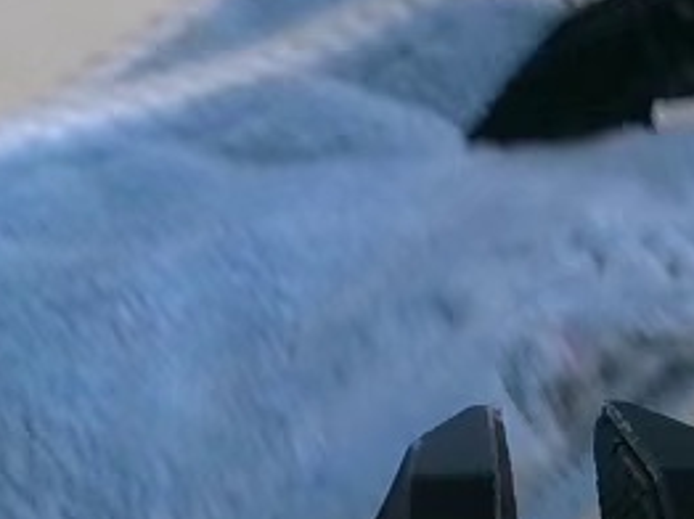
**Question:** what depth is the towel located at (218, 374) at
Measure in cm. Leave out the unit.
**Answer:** 14.0

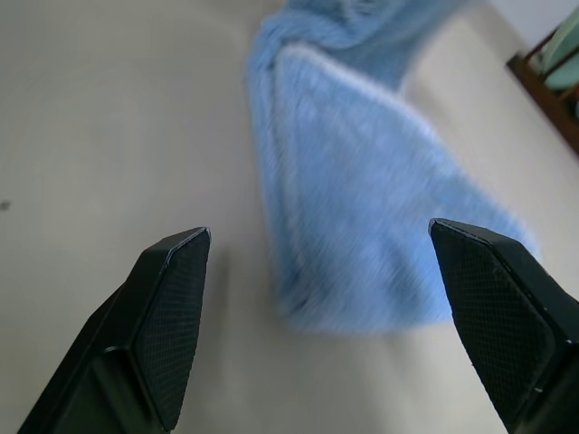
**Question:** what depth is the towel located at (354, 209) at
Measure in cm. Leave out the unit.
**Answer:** 16.2

